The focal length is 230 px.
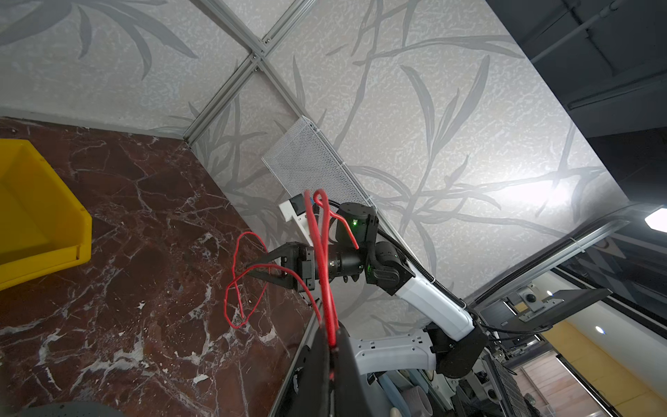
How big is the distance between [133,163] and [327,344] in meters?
0.708

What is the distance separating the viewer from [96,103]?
0.548m

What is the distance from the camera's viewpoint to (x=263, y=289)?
26.45 inches

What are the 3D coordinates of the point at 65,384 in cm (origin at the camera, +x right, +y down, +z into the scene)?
(-33.5, 20.7, 29.2)

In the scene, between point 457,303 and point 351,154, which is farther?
point 351,154

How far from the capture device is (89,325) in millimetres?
341

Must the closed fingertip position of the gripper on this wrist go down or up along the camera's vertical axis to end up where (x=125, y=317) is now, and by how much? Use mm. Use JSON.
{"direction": "down", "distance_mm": 117}

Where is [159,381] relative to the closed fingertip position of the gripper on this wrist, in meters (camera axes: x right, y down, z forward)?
(-0.271, 0.205, 0.273)

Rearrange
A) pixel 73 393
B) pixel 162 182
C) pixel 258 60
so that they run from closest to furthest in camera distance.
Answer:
pixel 73 393, pixel 162 182, pixel 258 60

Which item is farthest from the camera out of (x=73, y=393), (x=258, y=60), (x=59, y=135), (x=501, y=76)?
(x=258, y=60)

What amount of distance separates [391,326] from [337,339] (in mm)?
869

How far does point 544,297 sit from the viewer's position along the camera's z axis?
0.727 meters

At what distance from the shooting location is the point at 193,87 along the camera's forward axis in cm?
70.8

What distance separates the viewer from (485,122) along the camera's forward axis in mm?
692

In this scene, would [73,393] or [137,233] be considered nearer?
[73,393]

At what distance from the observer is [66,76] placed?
1.538 feet

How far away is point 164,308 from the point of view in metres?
0.435

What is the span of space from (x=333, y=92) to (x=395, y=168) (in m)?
0.306

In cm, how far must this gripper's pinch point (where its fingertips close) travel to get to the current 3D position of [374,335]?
87.6

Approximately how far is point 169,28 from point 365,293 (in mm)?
888

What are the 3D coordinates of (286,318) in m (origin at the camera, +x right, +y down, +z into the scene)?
(-0.133, 0.300, 0.677)

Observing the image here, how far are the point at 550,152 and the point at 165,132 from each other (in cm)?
118.1

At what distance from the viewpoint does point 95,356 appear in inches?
12.90

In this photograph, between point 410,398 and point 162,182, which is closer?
point 162,182

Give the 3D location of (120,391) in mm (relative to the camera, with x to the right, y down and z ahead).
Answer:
(-297, 240, 326)

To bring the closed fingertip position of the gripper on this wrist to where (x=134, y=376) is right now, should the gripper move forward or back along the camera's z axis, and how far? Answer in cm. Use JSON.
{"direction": "forward", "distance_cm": 25.3}

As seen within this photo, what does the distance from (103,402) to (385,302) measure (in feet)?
2.371
